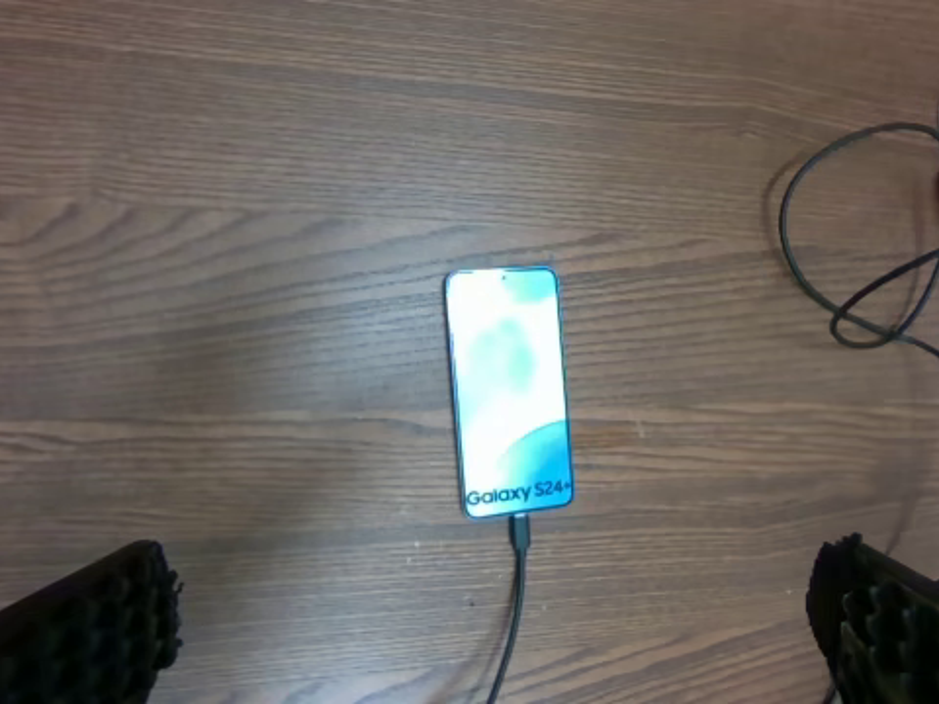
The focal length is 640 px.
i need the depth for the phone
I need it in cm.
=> 41.1
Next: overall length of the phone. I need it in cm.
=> 15.6
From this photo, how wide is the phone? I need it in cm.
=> 7.3
